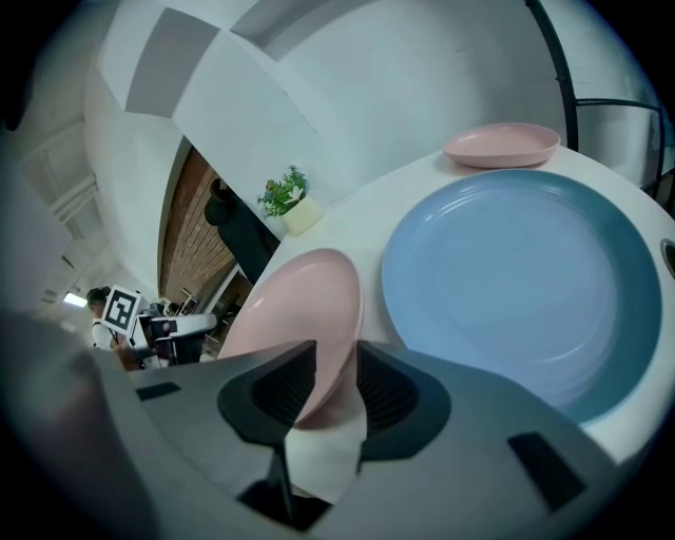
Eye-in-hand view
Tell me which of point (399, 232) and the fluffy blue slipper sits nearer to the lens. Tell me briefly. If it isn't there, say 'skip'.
skip
